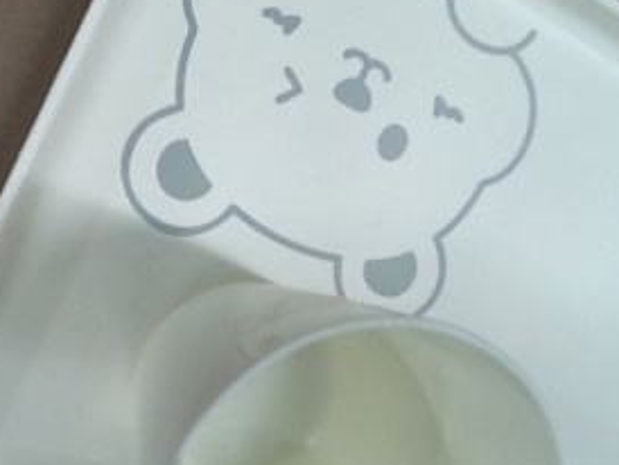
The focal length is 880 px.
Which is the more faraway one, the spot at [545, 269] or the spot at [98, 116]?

The spot at [545, 269]

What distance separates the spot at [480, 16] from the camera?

9.1 inches

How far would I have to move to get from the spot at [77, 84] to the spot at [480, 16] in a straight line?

4.1 inches

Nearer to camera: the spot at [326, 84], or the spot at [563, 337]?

The spot at [326, 84]

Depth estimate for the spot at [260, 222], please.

8.7 inches

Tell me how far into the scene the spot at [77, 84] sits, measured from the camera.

7.9 inches

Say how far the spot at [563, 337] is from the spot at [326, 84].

3.9 inches

